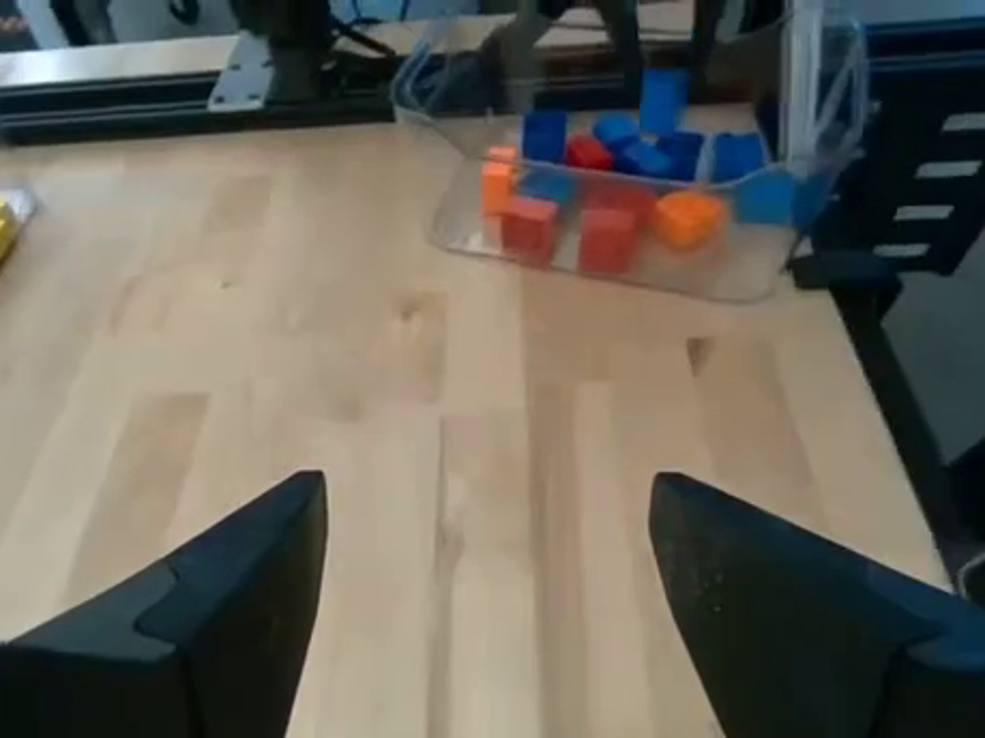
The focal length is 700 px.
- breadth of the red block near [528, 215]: 35 mm
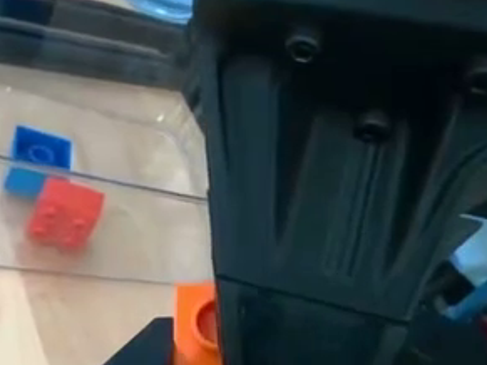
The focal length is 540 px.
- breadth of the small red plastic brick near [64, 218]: 33 mm
